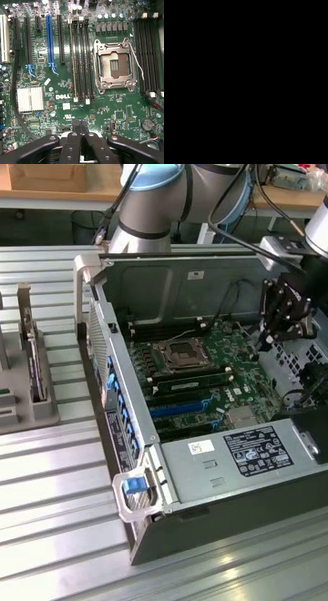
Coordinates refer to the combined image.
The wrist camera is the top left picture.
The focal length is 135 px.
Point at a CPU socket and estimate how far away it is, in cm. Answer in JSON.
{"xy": [114, 65], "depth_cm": 25.0}
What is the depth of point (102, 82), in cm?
24.5
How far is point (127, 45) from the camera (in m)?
0.247
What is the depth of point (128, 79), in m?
0.246
